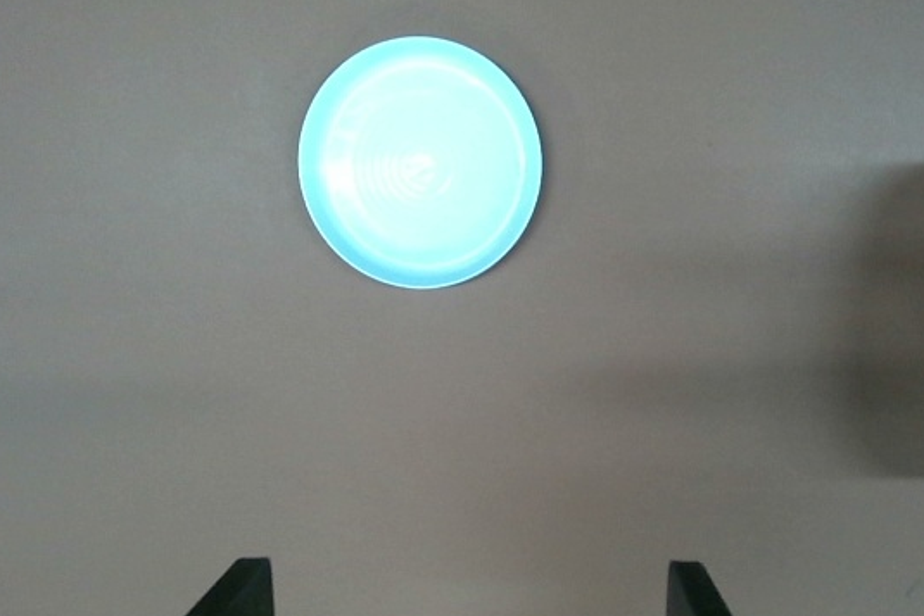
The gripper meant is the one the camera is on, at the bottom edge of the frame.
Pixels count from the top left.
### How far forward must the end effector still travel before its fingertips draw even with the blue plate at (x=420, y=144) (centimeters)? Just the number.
36.5

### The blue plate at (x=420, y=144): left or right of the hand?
left

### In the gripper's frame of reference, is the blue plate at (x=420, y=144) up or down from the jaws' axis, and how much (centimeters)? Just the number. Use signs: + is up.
18.5

